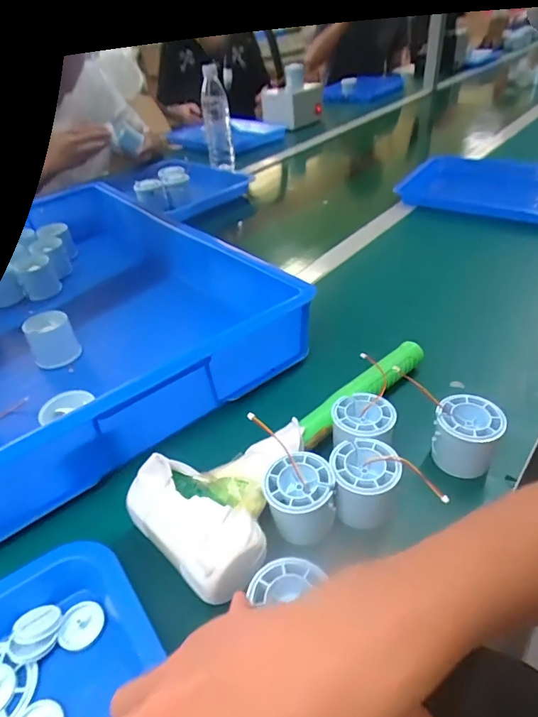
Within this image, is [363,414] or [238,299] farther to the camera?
[238,299]

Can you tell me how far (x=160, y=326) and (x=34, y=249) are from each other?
0.861ft

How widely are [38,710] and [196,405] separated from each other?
260mm

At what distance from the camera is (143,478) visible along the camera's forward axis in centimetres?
36.3

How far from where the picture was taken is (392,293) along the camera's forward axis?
3.046 ft

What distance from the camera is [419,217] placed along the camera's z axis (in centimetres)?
89.0

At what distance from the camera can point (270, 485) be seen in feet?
1.206

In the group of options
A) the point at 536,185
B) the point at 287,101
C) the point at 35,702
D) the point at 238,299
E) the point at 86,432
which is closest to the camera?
the point at 35,702

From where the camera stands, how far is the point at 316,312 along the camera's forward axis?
2.893 ft

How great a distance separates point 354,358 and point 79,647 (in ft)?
2.442

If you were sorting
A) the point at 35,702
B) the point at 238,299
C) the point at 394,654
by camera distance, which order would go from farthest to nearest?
1. the point at 238,299
2. the point at 35,702
3. the point at 394,654

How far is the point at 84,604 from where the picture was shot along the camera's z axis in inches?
13.38

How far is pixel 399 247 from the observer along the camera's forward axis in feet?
2.835

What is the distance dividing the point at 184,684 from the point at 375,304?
2.686 ft

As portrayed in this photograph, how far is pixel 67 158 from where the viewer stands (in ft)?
3.586

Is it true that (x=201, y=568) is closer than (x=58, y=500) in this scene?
Yes

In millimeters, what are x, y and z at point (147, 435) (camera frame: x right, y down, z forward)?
(-118, 75, 450)

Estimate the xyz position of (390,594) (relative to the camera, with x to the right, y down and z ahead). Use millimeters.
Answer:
(55, 107, 210)

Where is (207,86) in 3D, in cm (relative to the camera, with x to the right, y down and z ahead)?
(-14.7, -64.8, 110.6)

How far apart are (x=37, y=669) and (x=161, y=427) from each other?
0.210 m

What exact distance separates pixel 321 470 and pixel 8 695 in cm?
25.4

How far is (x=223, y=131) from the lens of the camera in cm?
115.4
